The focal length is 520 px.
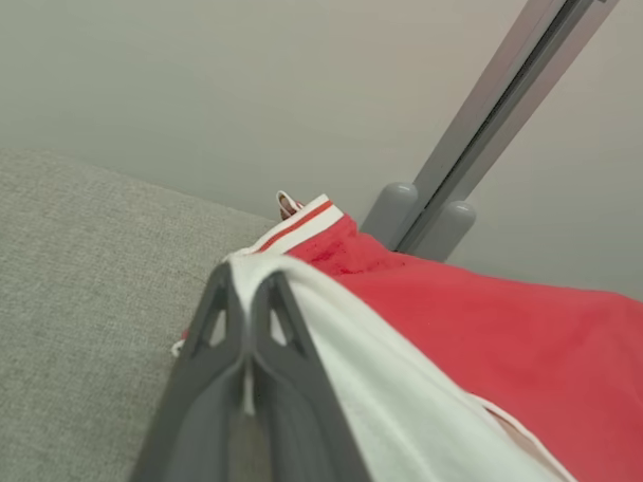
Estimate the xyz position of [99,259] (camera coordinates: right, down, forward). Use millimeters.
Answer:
(-101, 9, 224)

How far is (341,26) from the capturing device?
480mm

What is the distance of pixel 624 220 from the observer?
1.981ft

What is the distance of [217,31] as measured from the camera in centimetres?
48.8

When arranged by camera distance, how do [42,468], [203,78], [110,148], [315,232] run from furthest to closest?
[110,148]
[203,78]
[315,232]
[42,468]

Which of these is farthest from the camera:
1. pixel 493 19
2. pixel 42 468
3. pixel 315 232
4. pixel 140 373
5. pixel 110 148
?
pixel 110 148

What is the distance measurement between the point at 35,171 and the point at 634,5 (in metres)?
0.485

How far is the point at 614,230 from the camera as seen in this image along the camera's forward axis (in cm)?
61.3

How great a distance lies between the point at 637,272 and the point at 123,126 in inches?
24.66

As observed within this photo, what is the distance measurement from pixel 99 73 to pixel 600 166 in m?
0.530

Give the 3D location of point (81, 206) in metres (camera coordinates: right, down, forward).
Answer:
(-0.121, -0.017, 0.248)

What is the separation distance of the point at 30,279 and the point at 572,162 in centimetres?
53.0

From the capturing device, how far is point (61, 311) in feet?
0.645

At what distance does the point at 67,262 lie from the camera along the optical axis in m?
0.217

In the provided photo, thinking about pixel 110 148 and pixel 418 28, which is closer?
pixel 418 28

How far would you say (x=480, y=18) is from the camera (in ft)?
1.540

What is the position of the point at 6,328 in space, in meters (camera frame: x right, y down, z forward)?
(-0.120, 0.033, 0.182)

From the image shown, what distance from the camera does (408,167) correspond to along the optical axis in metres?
0.579

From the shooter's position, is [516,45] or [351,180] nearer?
[516,45]

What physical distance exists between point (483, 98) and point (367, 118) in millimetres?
112

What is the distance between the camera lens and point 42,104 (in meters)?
0.551

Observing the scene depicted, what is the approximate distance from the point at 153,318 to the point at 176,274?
30 mm

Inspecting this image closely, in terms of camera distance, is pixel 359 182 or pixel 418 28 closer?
pixel 418 28
